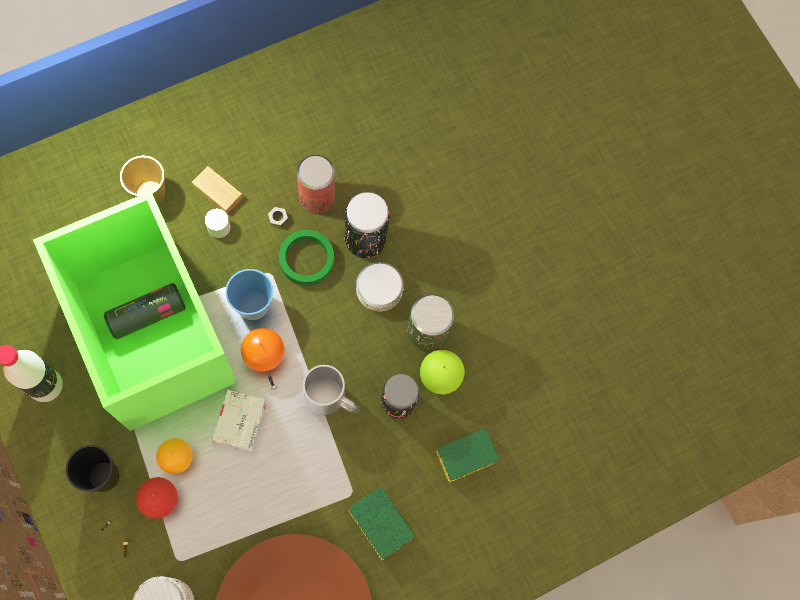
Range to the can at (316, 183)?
1.8 m
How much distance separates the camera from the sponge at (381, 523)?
1.8 m
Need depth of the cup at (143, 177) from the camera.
1.9 m
